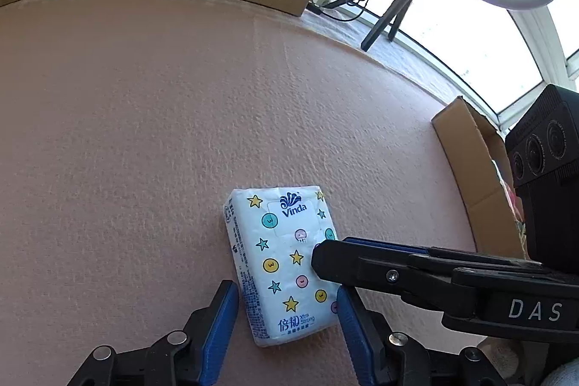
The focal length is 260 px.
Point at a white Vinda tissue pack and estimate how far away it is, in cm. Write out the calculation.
Pixel: (281, 264)
Edges: (270, 188), (306, 336)
Size in pixels = sqrt((306 - 270)^2 + (336 - 188)^2) = 152 px
Real size: about 7.2 cm
Depth = focal length * real size / size in pixels = 260 * 7.2 / 152 = 12.3 cm
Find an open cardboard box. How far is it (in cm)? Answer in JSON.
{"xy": [482, 178], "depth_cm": 25.6}
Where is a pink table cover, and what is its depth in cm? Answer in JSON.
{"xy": [114, 182], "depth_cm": 12.1}
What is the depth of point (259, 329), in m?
0.11
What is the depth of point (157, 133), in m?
0.14
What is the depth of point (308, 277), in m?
0.12
